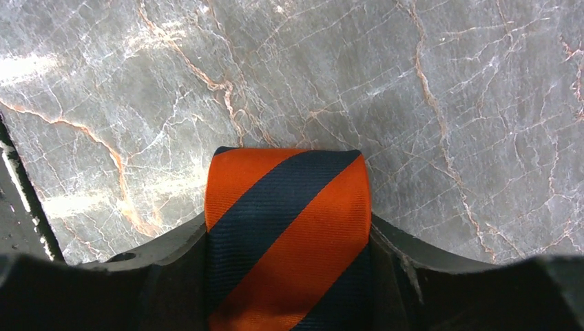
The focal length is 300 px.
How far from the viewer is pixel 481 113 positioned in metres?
0.141

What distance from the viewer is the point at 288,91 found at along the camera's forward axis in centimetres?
13.9

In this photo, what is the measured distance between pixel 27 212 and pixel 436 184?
214 mm

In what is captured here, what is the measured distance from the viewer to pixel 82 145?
14.7 centimetres

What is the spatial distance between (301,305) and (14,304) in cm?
8.2

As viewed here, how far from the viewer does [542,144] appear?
0.144 meters

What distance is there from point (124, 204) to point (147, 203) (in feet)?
0.041

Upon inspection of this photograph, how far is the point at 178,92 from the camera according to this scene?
0.139 metres

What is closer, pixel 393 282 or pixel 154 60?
pixel 393 282

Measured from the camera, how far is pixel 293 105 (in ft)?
0.461

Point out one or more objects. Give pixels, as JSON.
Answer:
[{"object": "orange-and-dark striped tie", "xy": [289, 221]}]

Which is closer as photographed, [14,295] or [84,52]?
[14,295]

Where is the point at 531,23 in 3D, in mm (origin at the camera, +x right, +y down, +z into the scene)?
(106, -63, 130)

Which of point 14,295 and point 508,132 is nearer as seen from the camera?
point 14,295

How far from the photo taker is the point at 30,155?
14.8cm

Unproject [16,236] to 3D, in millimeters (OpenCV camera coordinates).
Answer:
(-148, 38, 160)

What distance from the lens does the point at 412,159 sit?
0.147 meters

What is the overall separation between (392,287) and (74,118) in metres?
0.157
